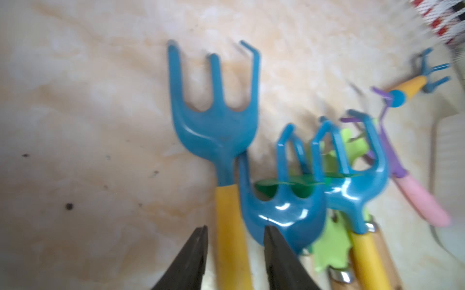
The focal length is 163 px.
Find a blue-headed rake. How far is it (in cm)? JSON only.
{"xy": [216, 130], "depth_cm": 12.4}
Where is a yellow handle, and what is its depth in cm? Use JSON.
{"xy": [226, 205], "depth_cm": 11.8}
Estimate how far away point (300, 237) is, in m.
0.127
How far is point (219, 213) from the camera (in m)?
0.118
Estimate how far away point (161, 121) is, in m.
0.128
